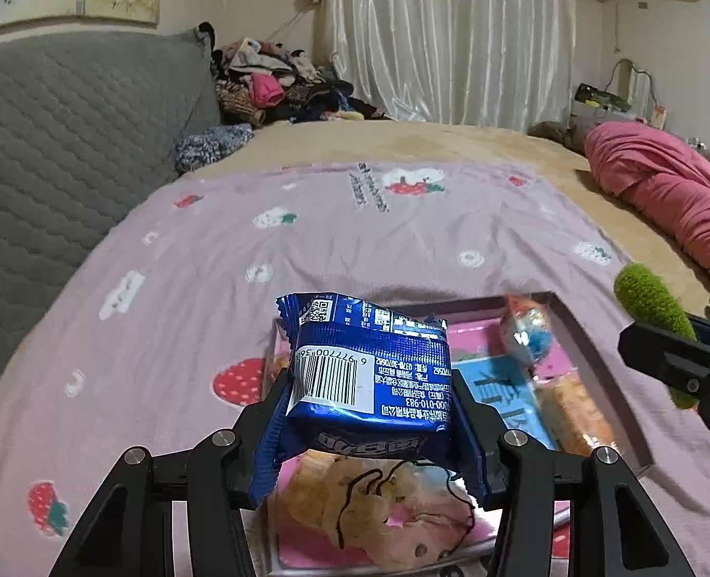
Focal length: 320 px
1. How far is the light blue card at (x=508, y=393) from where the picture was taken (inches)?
About 9.9 in.
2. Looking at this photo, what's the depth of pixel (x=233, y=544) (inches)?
About 1.7 in.
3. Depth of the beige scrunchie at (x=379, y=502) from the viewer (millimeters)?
About 149 mm.
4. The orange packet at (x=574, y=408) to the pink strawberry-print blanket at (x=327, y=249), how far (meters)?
About 0.342 m.
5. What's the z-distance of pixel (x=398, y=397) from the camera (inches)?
About 3.6 in.
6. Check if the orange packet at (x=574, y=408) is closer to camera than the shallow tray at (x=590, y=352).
Yes.
